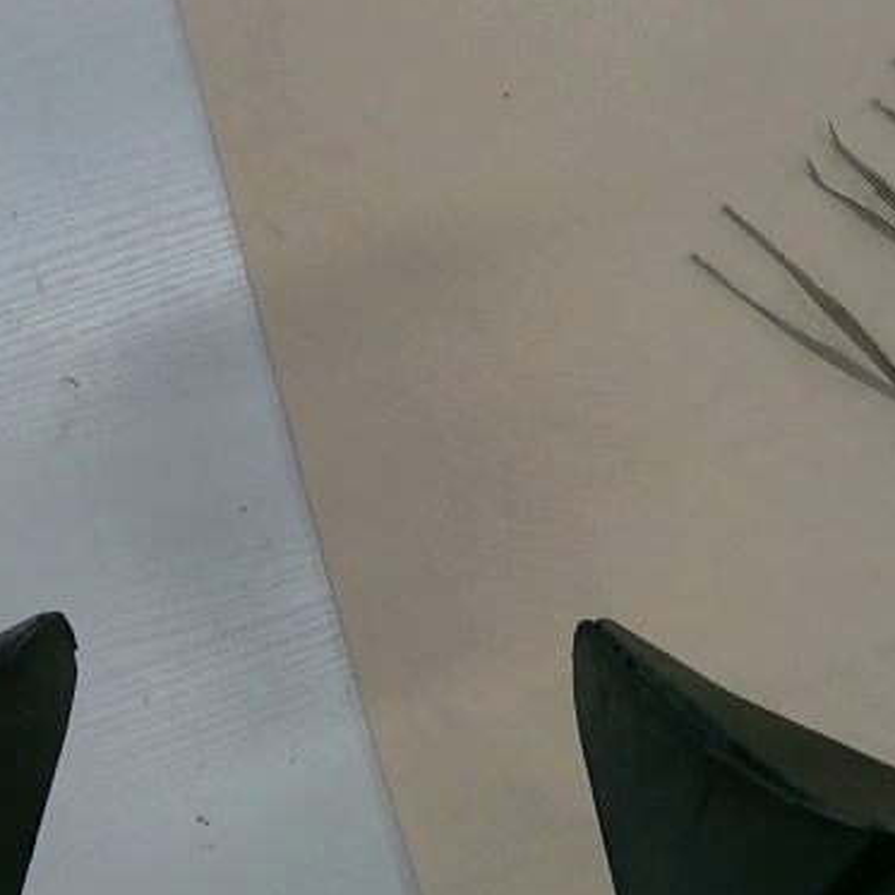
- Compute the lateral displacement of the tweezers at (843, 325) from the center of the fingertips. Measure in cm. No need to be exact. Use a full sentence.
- The lateral offset of the tweezers at (843, 325) from the gripper fingertips is 18 centimeters right.
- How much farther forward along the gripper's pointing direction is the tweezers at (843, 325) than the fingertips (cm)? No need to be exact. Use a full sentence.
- The gripper's remaining advance to be level with the tweezers at (843, 325) is 20 centimeters.
